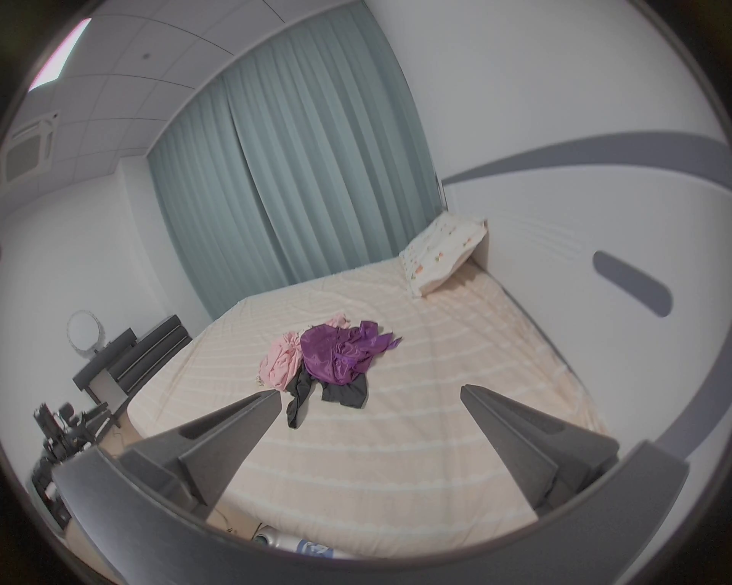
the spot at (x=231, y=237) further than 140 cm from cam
Yes.

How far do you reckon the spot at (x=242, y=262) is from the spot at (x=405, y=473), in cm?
239.1 cm.

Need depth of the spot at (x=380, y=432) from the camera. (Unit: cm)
36.5 cm.

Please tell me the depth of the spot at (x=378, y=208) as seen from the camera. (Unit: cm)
158.8 cm.

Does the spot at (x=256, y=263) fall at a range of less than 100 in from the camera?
Yes.

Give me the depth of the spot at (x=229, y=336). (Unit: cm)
108.4 cm.

